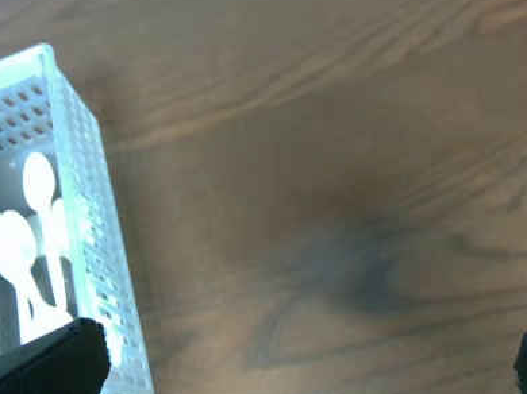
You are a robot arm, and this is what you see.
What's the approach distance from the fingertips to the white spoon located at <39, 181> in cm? Roughly 29.7 cm ahead of the tips.
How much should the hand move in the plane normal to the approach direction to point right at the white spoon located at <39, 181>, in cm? Move 24.8 cm to the left and 8.0 cm down.
